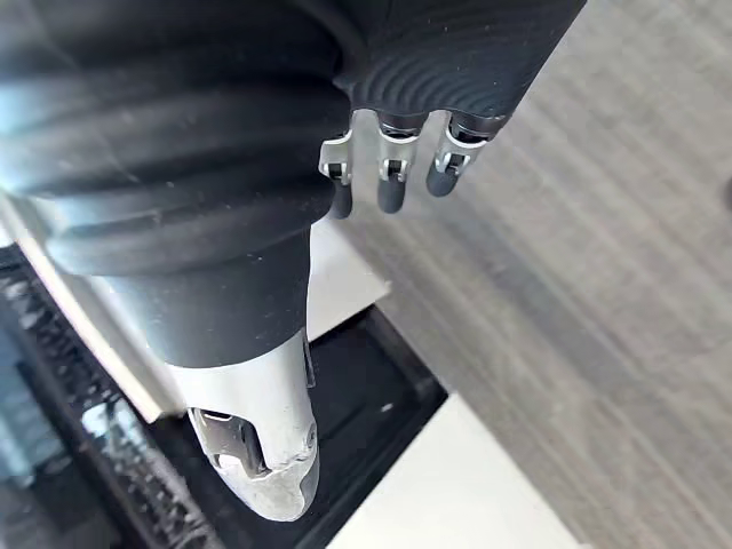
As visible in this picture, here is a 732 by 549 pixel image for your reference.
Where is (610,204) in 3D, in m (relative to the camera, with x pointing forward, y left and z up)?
(0.492, -0.359, 0.118)

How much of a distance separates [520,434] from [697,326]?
1.244 feet

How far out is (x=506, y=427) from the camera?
748 millimetres

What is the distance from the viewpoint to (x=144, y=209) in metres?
0.05

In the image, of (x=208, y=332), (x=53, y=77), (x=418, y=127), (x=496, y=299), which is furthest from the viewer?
(x=496, y=299)

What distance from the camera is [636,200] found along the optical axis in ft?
1.55

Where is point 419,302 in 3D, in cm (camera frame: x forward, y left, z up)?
(77.7, -14.0, -3.3)

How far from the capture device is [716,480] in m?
0.53

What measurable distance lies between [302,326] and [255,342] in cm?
1.2

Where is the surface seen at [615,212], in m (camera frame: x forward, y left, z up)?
(0.491, -0.366, 0.107)

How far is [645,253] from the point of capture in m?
0.48

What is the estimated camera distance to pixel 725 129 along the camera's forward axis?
0.39 metres

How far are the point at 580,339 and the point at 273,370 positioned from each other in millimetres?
648

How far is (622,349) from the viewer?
21.52 inches

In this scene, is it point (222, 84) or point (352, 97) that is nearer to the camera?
point (222, 84)

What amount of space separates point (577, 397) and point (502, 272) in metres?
0.26

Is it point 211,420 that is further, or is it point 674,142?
point 674,142

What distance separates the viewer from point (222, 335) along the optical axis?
0.06m

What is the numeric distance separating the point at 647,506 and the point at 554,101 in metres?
0.71

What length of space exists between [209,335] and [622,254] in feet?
1.99

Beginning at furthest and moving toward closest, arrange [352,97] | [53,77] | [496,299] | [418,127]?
1. [496,299]
2. [418,127]
3. [352,97]
4. [53,77]

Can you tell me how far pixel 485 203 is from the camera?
1.979ft
